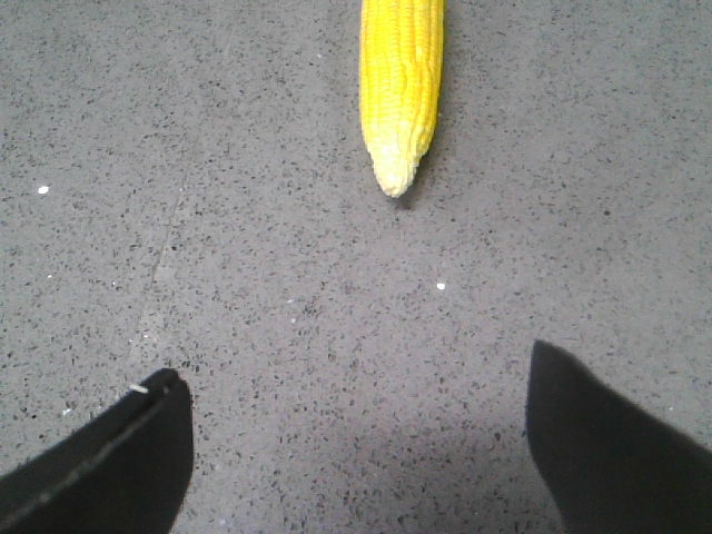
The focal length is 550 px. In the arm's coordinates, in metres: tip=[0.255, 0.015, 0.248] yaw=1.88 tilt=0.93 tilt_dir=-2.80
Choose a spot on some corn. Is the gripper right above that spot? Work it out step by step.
Corn: at (402, 30)
Where the gripper would land: (379, 504)
Gap right in the picture ~ 0.022 m
Gap up in the picture ~ 0.237 m
Picture right, in the arm's axes = (cos(yaw), sin(yaw)) = (cos(1.88), sin(1.88)) = (-0.304, 0.953)
Picture up, in the arm's axes = (-sin(yaw), cos(yaw)) = (-0.953, -0.304)
Move = gap right * picture right + gap up * picture up = 0.022 * (-0.304, 0.953) + 0.237 * (-0.953, -0.304) = (-0.233, -0.051) m
New position = tip + move = (0.255, 0.015) + (-0.233, -0.051) = (0.022, -0.036) m
Length of the move = sqrt((-0.233)**2 + (-0.051)**2) = 0.239 m
Lined up (within 0.02 m)? 0.239 >= 0.02, so no
